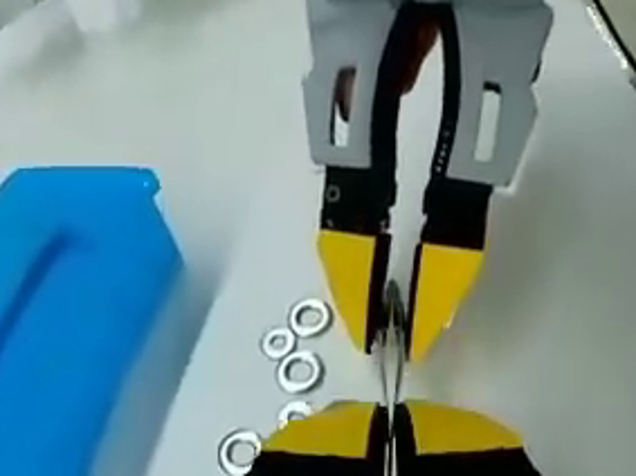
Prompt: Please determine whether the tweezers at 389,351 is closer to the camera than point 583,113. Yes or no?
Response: Yes

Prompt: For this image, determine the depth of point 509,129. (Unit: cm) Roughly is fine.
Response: 14

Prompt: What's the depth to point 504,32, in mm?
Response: 134

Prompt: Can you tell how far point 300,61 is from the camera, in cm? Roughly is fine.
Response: 38

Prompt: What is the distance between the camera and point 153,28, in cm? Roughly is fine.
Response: 54

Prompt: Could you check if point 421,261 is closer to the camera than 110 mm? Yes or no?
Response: No

